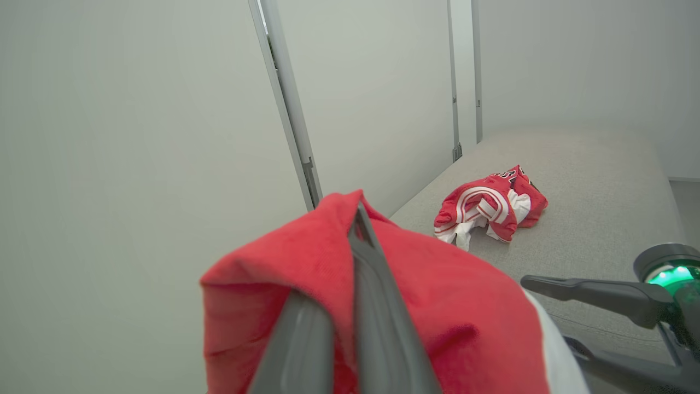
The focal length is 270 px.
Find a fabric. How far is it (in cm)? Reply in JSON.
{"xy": [496, 201], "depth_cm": 44.8}
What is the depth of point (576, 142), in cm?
86.3
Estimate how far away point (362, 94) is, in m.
0.929
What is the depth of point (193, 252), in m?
0.584
